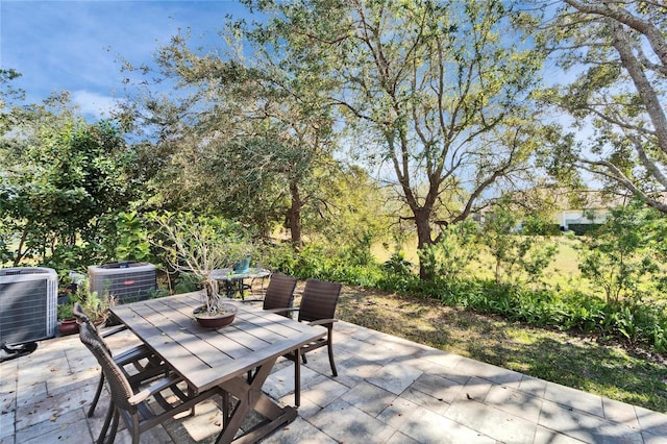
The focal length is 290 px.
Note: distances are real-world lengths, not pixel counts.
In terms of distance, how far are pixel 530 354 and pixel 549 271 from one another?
1850mm

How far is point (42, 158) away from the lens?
16.4 ft

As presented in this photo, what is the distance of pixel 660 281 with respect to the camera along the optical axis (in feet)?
12.1

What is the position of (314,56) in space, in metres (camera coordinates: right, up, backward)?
(-0.35, 3.01, -5.33)

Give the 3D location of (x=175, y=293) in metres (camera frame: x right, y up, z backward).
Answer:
(-2.87, -1.30, -5.32)

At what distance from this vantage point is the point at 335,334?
3971 millimetres

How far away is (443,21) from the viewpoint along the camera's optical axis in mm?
5043

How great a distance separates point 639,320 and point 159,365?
5.44 meters

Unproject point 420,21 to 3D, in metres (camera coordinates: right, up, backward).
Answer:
(1.50, 3.45, -5.03)

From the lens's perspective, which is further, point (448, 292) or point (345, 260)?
point (345, 260)

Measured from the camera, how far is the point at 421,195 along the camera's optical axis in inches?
259

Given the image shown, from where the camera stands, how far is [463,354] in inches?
134

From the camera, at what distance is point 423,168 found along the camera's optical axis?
592cm

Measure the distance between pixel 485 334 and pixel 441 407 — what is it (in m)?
2.02

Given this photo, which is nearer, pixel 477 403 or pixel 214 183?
pixel 477 403

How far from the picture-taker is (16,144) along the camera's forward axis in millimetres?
10781

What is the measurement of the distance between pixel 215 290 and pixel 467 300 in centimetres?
430

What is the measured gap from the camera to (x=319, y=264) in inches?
292

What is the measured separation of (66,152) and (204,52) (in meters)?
3.51

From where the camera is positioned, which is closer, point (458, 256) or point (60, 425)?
point (60, 425)

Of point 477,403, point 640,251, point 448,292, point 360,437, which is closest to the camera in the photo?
point 360,437

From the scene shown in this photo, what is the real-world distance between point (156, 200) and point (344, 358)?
5.19m

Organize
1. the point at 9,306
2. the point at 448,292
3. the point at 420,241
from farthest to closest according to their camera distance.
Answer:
the point at 420,241 > the point at 448,292 > the point at 9,306
